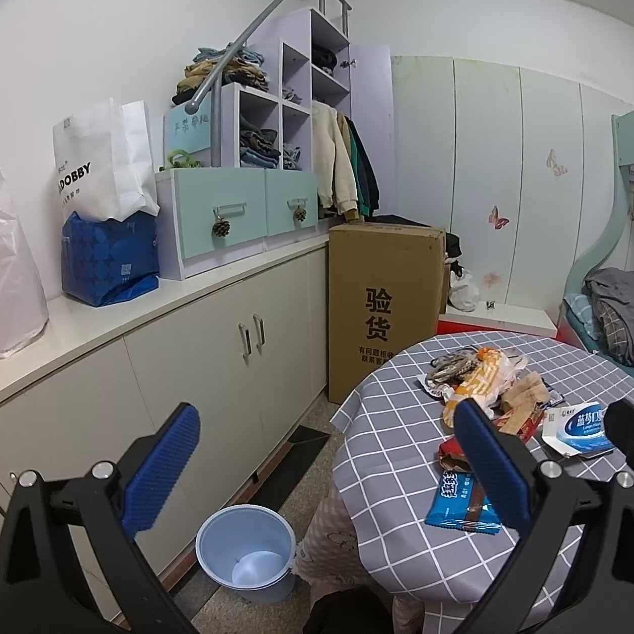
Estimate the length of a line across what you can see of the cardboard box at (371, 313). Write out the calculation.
Physical span ≈ 45.7 cm
Endpoints: (329, 313), (438, 314)
Span in the image = √((438 − 329)² + (314 − 313)²) = 109 px
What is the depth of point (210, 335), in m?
0.732
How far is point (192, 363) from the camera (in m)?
0.685
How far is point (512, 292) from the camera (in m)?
1.600
